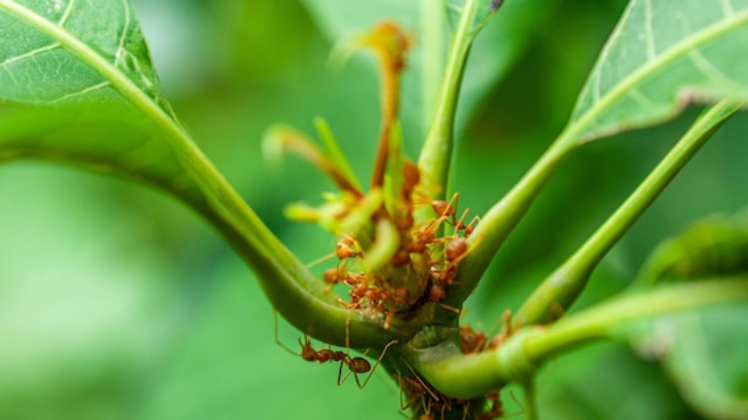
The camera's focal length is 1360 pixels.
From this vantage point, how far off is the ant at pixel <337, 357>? 14.7 centimetres
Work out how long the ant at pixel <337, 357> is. 1.1 centimetres
